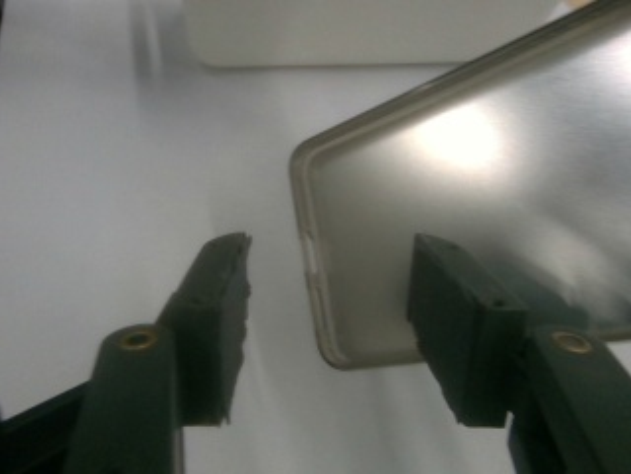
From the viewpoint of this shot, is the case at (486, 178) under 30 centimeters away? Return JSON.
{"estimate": true}
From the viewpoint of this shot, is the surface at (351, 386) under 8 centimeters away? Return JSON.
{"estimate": false}
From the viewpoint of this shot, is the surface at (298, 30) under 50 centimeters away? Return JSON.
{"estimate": true}
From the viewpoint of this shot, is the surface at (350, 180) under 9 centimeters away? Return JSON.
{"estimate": false}
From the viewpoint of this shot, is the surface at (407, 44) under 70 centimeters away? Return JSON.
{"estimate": true}
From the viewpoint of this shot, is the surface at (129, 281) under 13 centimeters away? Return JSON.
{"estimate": false}
